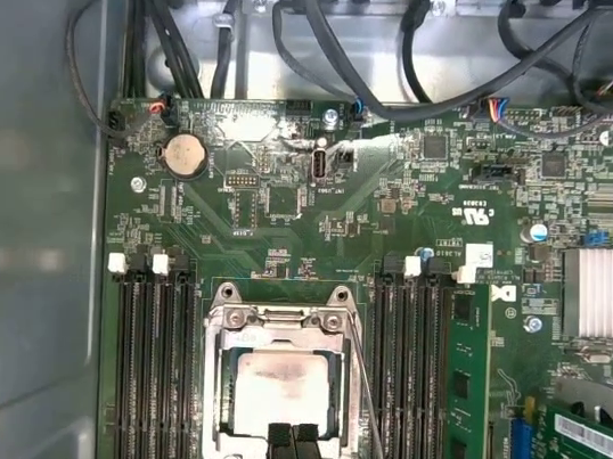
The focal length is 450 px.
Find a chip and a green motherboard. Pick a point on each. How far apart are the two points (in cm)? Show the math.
Chip: at (433, 144), depth ≈ 22.1 cm
Green motherboard: at (443, 230), depth ≈ 22.0 cm
Difference across the image ≈ 4.3 cm
Depth difference = 22.1 - 22.0 = 0.1 cm
Straight-line distance = √(difference across the image² + depth difference²) = √(4.3² + 0.1²) = 4.3 cm
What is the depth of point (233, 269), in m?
0.222
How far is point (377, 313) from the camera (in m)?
0.217
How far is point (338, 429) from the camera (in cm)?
21.2
